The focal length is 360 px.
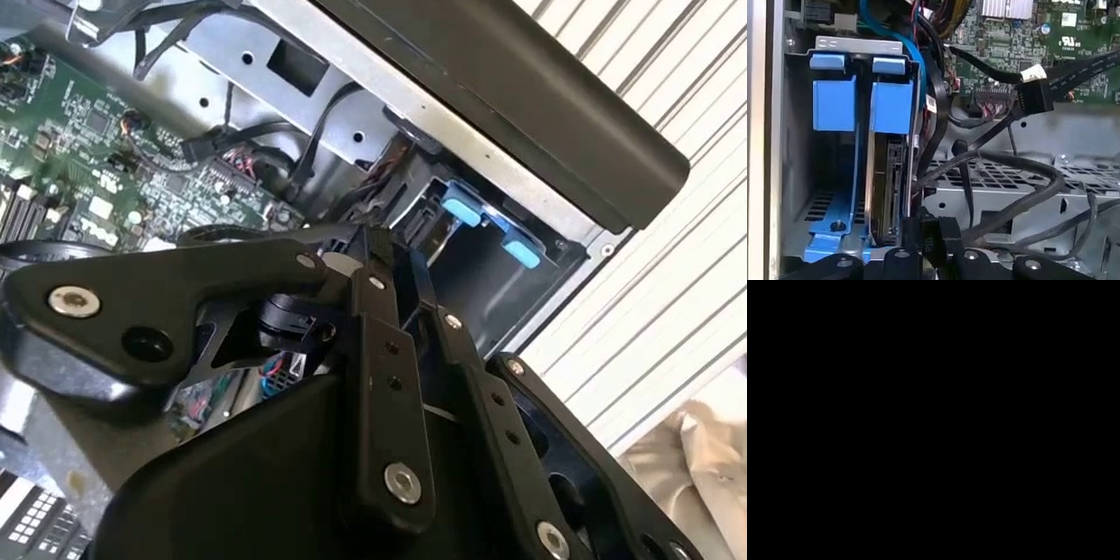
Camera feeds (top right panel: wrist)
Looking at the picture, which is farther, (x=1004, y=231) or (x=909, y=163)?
(x=1004, y=231)

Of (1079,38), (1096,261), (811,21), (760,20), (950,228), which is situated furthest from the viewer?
(1079,38)

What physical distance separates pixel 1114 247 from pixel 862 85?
7.01 inches

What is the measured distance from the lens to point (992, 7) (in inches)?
12.08

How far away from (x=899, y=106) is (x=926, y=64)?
0.055 metres

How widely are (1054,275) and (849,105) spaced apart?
0.398 ft

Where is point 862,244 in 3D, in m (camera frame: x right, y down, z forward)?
(-0.043, 0.062, 0.212)

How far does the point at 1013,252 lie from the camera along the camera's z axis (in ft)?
0.840

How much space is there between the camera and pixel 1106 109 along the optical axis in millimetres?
358

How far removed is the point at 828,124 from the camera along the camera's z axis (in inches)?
7.12

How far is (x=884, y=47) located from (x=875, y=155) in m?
0.058

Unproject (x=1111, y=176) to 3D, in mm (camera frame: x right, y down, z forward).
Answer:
(155, 32, 329)

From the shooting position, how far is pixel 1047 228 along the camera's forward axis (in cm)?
27.0

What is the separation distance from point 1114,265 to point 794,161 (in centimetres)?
20.1

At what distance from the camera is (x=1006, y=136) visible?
1.142 ft

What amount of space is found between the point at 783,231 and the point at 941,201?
0.364 feet

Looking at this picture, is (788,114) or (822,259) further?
(788,114)

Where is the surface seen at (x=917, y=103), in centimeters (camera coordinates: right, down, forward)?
(-0.9, -1.9, 18.7)

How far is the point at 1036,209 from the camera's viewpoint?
0.268m

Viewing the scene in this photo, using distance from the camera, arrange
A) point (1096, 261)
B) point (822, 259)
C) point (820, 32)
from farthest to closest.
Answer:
point (1096, 261)
point (820, 32)
point (822, 259)

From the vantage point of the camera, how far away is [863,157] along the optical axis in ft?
0.728

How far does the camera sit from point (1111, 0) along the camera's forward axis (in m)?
0.313
